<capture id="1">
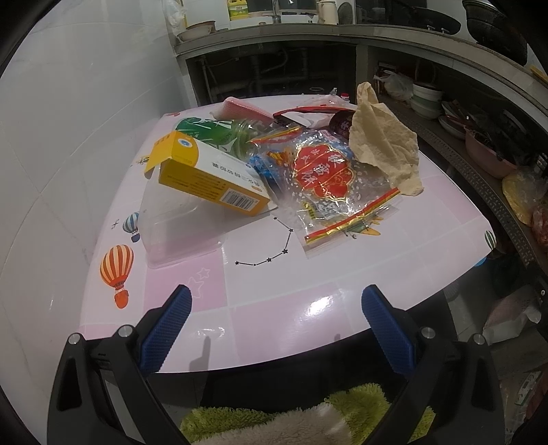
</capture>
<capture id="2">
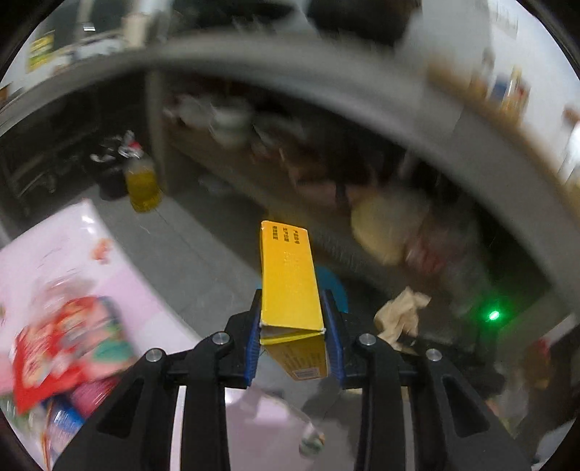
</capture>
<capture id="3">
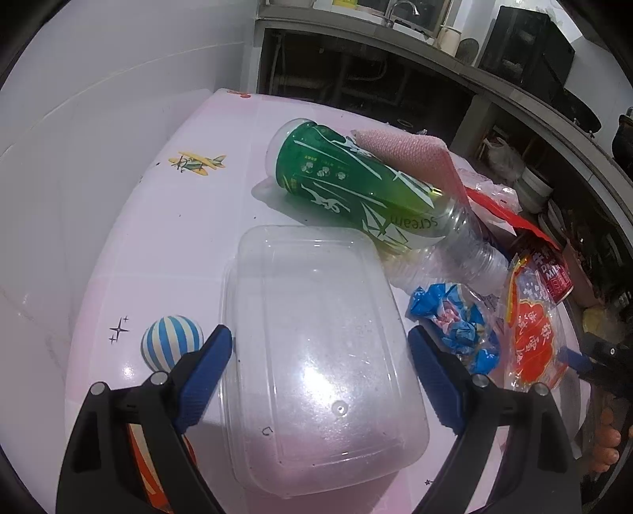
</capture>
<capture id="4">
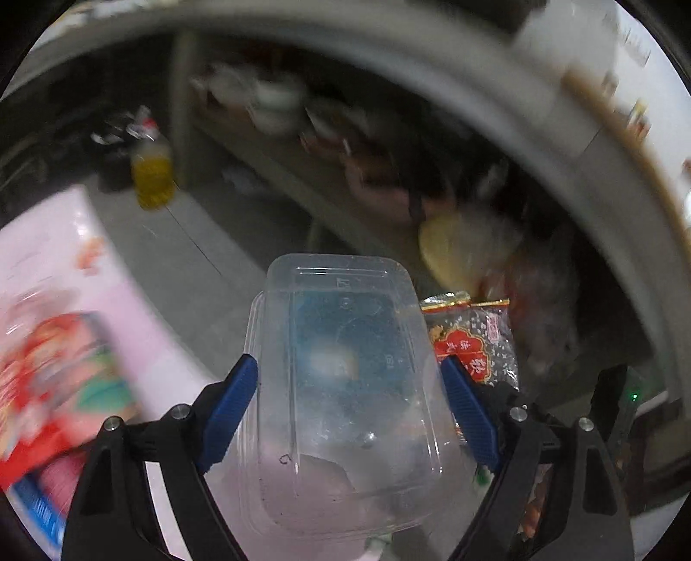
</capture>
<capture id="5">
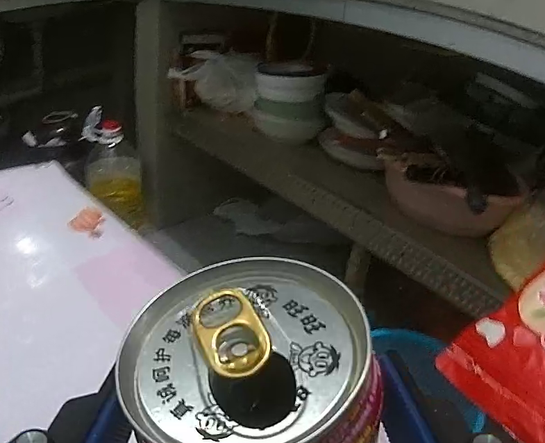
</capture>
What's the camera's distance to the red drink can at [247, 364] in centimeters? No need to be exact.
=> 8
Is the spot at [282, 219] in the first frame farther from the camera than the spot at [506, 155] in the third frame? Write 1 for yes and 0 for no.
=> 0
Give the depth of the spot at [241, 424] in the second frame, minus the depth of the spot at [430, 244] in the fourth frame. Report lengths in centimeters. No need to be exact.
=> -34
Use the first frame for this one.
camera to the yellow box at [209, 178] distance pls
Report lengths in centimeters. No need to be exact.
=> 18
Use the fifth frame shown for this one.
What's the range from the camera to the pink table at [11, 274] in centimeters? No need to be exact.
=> 31
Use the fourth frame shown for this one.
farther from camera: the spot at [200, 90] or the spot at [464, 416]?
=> spot at [200, 90]
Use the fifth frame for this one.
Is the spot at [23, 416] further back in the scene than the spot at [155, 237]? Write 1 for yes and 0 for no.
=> 0
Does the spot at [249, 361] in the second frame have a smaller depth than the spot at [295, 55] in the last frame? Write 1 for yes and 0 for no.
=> 1
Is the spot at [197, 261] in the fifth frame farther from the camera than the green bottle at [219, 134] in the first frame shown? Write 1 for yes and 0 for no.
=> 1
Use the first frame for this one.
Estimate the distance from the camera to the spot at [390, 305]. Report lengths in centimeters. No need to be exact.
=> 8
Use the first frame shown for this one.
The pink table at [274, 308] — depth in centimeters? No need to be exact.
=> 17
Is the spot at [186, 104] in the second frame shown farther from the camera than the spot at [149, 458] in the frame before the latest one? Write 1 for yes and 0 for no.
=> 1
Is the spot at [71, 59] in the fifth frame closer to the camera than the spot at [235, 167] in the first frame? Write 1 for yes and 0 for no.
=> 0
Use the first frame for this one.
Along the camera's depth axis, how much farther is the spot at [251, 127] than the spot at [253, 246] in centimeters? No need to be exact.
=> 5
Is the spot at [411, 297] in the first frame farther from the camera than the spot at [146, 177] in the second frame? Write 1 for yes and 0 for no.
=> 0
